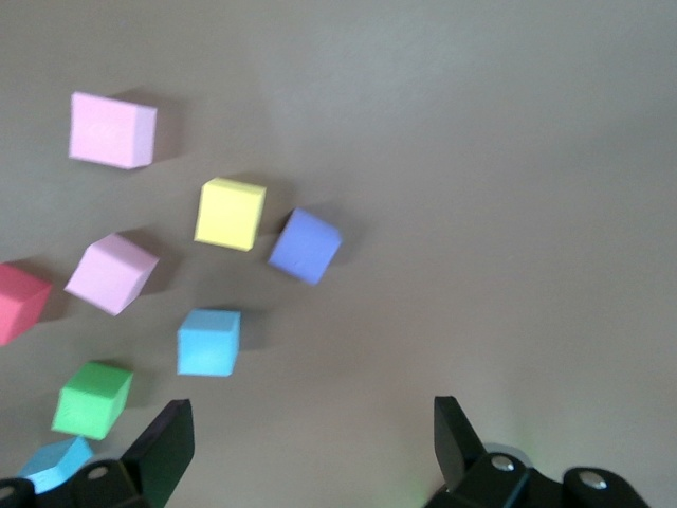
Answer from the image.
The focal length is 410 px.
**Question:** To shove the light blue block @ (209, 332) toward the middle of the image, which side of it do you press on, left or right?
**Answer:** left

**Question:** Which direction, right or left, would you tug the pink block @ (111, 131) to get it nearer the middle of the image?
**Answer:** right

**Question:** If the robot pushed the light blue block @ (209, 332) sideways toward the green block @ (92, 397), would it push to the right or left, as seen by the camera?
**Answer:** left

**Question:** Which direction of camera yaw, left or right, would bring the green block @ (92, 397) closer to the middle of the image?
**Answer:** left

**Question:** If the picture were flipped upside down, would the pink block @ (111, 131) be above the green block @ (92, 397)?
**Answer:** no

